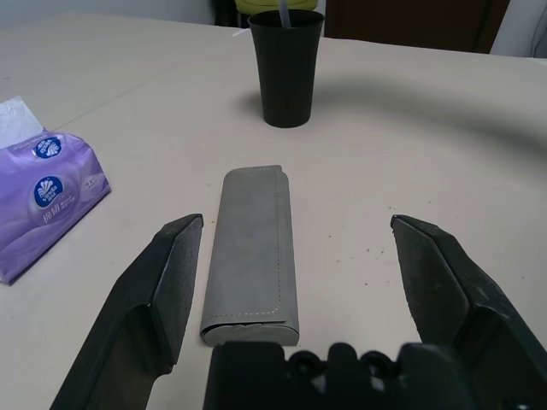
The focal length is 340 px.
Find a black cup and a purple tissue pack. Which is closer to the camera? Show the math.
Black cup: at (285, 50), depth ~ 34.3 cm
Purple tissue pack: at (54, 181), depth ~ 26.4 cm
Comparison: 26.4 < 34.3
Closer to the camera: purple tissue pack
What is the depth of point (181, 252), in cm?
10.0
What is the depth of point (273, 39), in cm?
33.5
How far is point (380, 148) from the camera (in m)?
0.367
